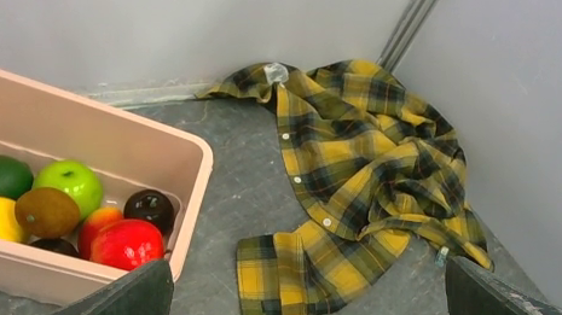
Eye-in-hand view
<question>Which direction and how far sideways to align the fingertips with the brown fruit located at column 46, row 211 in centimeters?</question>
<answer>left 27.3</answer>
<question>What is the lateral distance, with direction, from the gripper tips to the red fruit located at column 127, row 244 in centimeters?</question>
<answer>left 18.1</answer>
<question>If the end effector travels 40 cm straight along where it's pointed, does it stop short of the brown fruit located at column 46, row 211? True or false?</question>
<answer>false</answer>
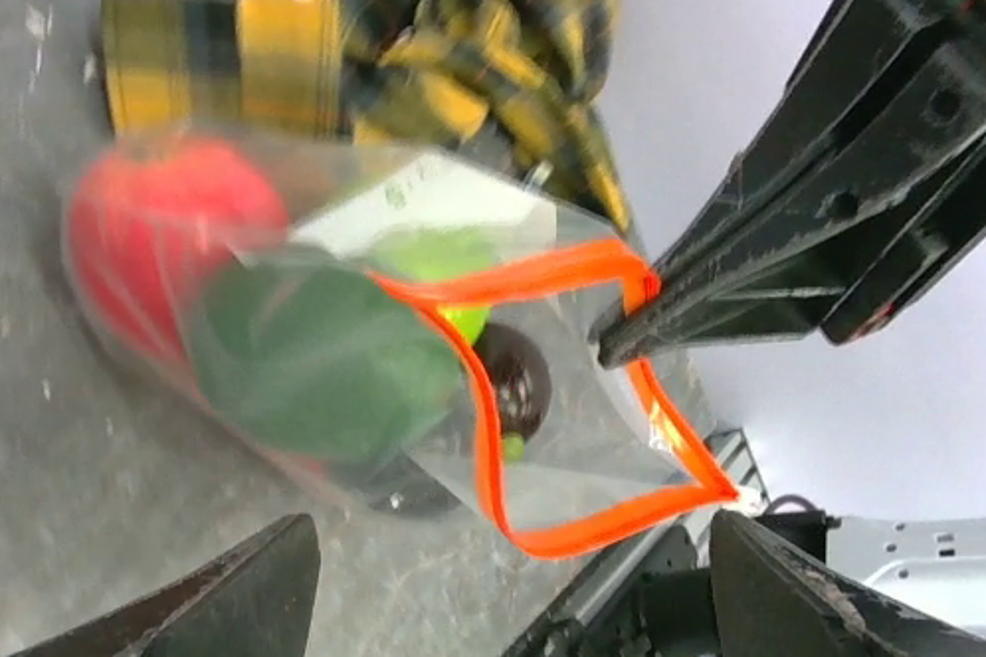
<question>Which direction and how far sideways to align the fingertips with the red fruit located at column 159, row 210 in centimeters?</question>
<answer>left 11.2</answer>
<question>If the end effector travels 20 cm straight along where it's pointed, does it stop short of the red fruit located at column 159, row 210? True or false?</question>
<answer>false</answer>
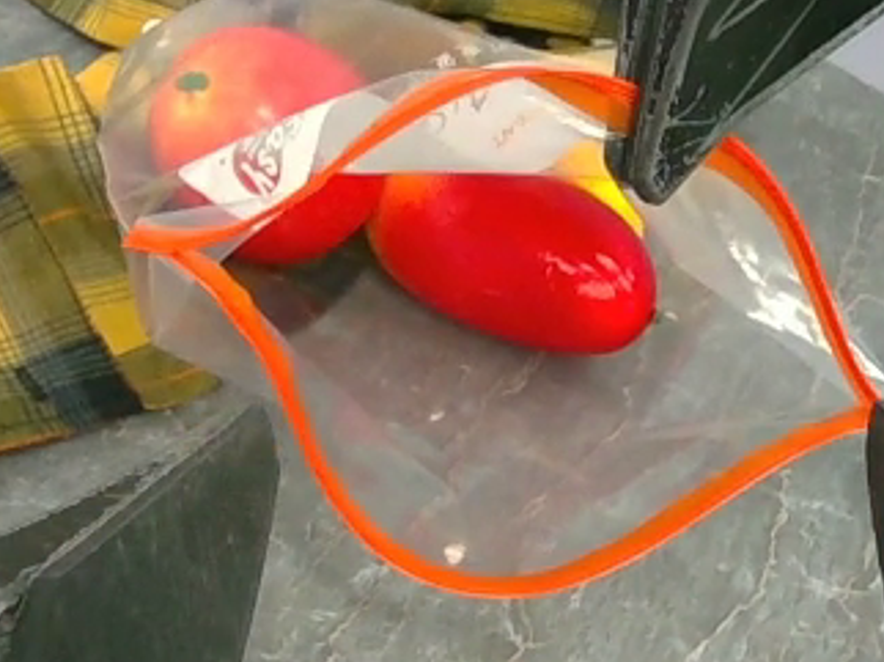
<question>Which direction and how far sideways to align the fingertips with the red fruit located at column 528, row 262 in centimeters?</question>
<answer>left 1.6</answer>
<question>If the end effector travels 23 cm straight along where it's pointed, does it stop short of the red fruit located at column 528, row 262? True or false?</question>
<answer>false</answer>
